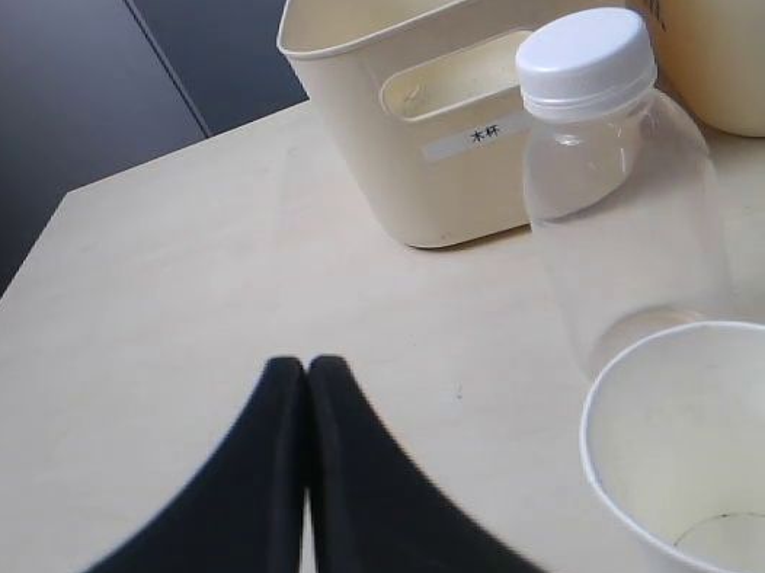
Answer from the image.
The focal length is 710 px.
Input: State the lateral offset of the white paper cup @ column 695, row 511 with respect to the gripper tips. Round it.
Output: 13 centimeters right
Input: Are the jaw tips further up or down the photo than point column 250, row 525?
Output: up
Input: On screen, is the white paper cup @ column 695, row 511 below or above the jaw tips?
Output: below
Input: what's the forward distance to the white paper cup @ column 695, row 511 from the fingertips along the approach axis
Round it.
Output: about 9 centimeters
